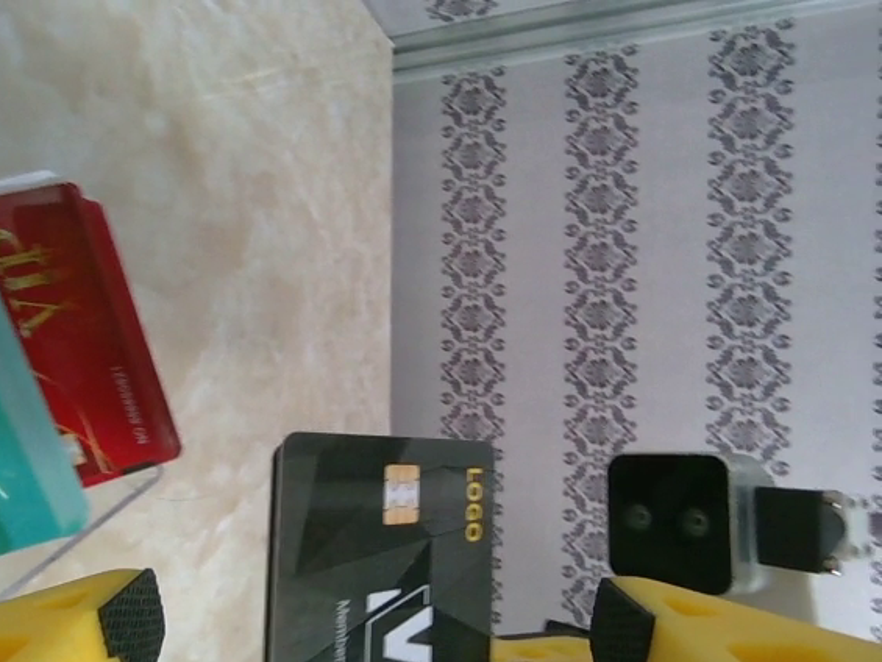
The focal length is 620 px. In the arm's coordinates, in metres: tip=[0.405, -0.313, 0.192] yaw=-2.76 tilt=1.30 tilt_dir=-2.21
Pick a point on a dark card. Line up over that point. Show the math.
Dark card: pixel (376, 631)
Going straight down, the gripper lands at: (290, 595)
Offset right in the picture: about 0.017 m
Offset up in the picture: about -0.010 m
Picture right, in the arm's axes = (cos(yaw), sin(yaw)) = (cos(-2.76), sin(-2.76)) = (-0.928, -0.372)
Picture up, in the arm's axes = (-sin(yaw), cos(yaw)) = (0.372, -0.928)
Move = offset right * picture right + offset up * picture up = 0.017 * (-0.928, -0.372) + (-0.010) * (0.372, -0.928) = (-0.019, 0.003) m
Goal = tip + move = (0.405, -0.313) + (-0.019, 0.003) = (0.386, -0.310) m
Length of the move = sqrt((-0.019)^2 + 0.003^2) = 0.019 m
Lined up before the move (within 0.02 m)? 0.019 < 0.02, so yes
